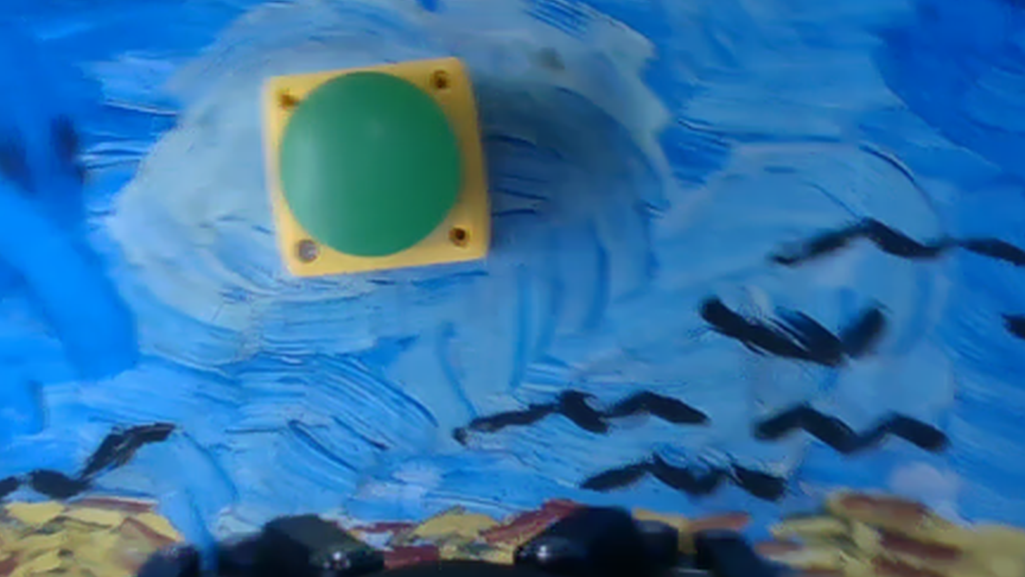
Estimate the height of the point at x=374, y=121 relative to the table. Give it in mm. Approx. 85 mm.
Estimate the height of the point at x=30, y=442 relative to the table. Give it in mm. Approx. 0 mm.
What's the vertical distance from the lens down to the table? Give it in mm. Approx. 409 mm.
